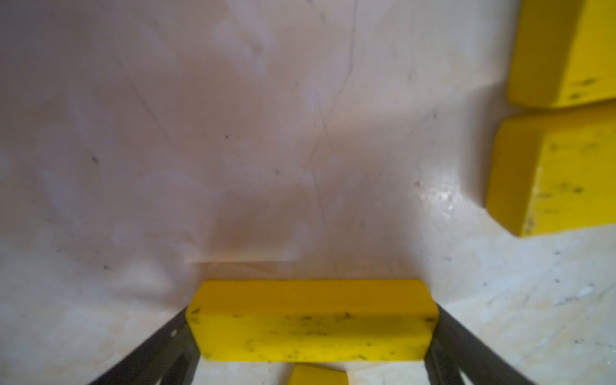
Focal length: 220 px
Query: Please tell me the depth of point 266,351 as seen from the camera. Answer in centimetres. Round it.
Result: Around 8 centimetres.
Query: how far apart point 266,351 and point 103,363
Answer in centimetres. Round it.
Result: I'd say 11 centimetres.
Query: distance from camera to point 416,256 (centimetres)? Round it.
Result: 8 centimetres or so.
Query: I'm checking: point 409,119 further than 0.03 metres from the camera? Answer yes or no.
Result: Yes
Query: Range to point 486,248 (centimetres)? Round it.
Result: Point 486,248 sits about 8 centimetres away.
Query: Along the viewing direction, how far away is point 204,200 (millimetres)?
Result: It's roughly 74 millimetres from the lens.
